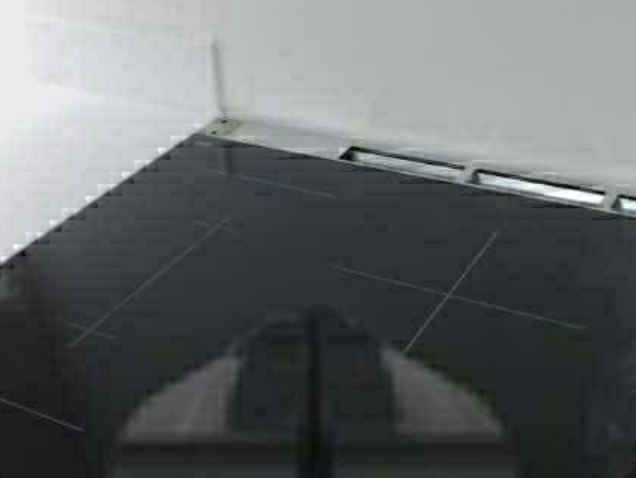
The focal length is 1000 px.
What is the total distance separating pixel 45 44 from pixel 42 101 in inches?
2.62

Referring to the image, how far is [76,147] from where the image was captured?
3.571 ft

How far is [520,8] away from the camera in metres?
0.925

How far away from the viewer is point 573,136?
96.5cm

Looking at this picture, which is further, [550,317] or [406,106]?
[406,106]

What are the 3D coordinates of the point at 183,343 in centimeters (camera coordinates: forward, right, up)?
(77.1, -10.4, -8.1)

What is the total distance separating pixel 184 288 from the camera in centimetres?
83.8

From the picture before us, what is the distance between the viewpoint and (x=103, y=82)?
1.185 metres

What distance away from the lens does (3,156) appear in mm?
1081

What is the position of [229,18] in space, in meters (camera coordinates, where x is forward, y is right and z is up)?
(1.068, -0.092, 0.230)

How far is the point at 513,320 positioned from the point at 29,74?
2.391 ft

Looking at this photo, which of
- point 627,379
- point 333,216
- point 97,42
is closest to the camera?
point 627,379

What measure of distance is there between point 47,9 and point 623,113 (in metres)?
0.656

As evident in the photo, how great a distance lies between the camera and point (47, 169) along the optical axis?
1044 mm

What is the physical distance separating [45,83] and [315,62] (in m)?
0.375

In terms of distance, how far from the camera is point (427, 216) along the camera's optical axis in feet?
3.053

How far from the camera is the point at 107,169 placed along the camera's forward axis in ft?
3.399

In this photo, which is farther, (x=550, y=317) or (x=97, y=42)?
(x=97, y=42)

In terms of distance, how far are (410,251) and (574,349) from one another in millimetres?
188

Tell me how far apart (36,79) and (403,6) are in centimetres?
49.7

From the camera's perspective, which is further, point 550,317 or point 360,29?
point 360,29

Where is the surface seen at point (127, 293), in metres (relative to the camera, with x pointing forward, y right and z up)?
(0.835, -0.159, -0.046)

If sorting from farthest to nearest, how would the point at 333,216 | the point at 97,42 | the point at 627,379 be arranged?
1. the point at 97,42
2. the point at 333,216
3. the point at 627,379
